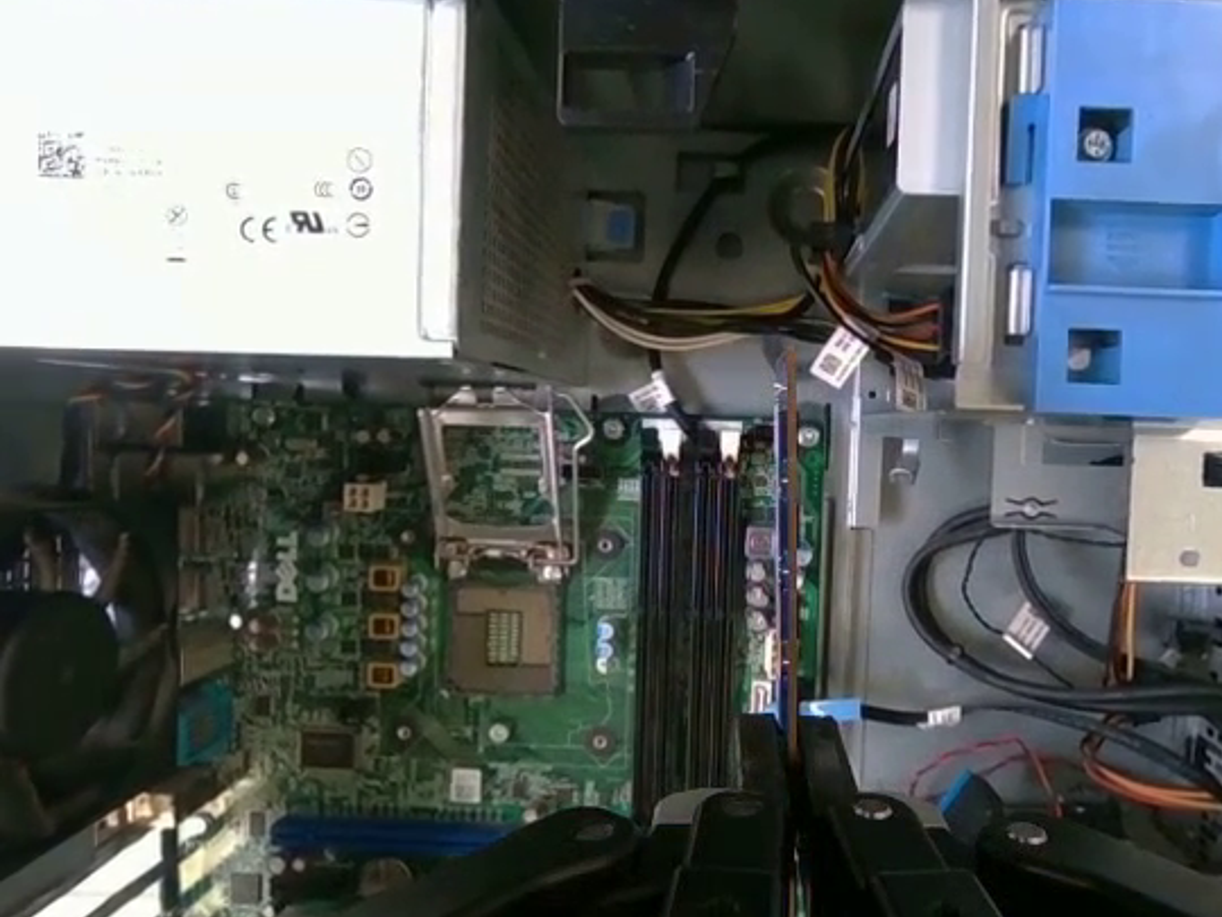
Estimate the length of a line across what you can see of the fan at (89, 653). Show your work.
True span ≈ 9.2 cm
Endpoints: (89, 499), (89, 818)
Span in pixels = 818 - 499 = 319 px
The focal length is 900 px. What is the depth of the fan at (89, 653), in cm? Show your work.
Distance from the camera = focal length × true span / span in pixels = 900 × 9.2 / 319 = 26.0 cm
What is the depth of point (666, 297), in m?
0.34
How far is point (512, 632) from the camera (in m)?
0.34
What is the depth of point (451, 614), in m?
0.34
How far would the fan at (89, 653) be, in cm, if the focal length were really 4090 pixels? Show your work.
Distance from the camera = focal length × true span / span in pixels = 4090 × 9.2 / 319 = 118.0 cm
